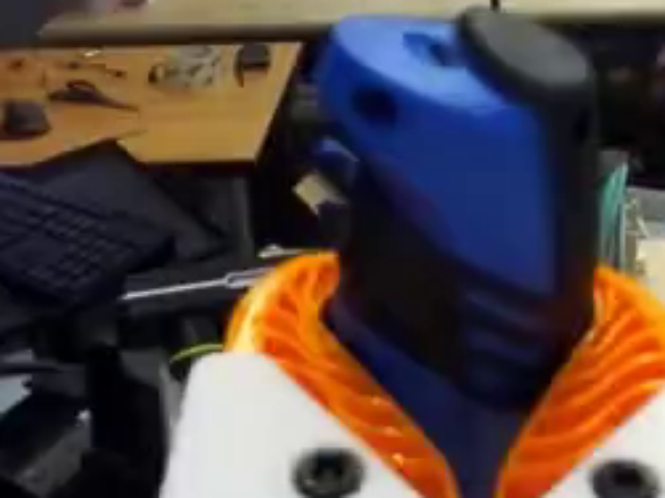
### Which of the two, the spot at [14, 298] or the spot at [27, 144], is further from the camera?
The spot at [27, 144]

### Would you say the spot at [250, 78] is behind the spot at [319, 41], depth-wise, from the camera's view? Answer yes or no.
No

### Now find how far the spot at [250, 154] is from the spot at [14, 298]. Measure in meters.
Approx. 0.62 m

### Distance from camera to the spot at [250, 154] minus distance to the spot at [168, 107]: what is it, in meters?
Approx. -0.23 m

